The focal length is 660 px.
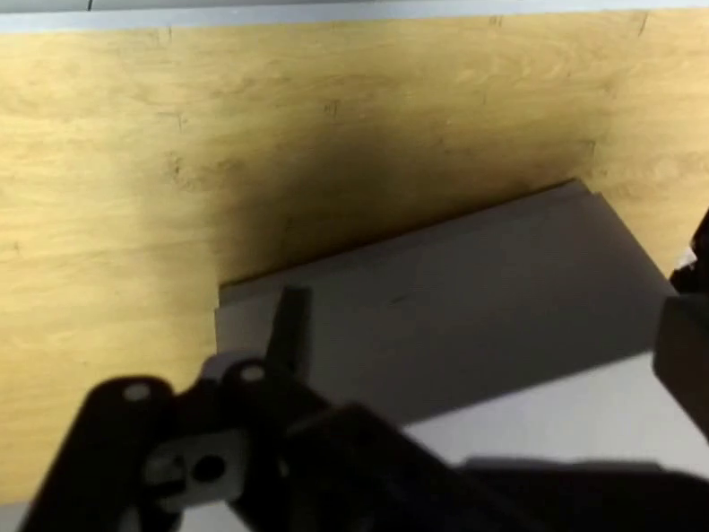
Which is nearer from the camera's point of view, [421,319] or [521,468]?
[521,468]

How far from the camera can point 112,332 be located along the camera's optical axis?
0.620 meters

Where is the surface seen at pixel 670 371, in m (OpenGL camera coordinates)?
(0.075, -0.025, -0.157)

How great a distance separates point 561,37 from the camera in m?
0.506

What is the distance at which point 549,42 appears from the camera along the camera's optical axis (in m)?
0.508

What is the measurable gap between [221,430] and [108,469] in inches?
0.94

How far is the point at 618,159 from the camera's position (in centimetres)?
60.4

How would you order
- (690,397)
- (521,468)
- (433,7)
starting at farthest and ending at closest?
(433,7), (690,397), (521,468)

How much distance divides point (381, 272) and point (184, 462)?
464mm

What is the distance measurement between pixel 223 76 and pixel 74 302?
25.7cm

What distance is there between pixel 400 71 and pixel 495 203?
17.2 centimetres

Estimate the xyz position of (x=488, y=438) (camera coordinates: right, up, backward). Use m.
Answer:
(0.045, -0.057, -0.220)

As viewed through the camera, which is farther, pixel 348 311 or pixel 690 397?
pixel 348 311

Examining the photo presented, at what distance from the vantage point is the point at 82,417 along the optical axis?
10.3cm

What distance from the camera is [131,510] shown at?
0.084 metres

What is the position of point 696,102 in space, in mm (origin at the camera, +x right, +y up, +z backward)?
(300, 143, -579)

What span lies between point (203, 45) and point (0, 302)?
0.297 meters

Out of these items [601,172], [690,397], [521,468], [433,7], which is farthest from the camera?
[601,172]

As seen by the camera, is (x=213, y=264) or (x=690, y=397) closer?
(x=690, y=397)

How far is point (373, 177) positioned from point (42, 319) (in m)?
0.323

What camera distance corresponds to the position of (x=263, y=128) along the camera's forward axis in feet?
1.661

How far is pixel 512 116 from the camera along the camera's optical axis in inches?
21.52

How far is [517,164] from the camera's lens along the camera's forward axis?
584 mm
